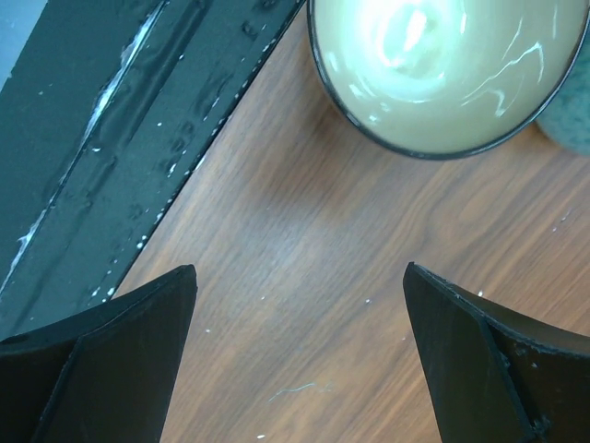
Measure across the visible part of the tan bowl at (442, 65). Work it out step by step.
Actual size ≈ 11.7 cm
Edges: (322, 80), (565, 80)
Apparent size = 565 − 322 = 243 px
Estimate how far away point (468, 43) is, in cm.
20.5
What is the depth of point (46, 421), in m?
0.065
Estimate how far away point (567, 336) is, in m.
0.074
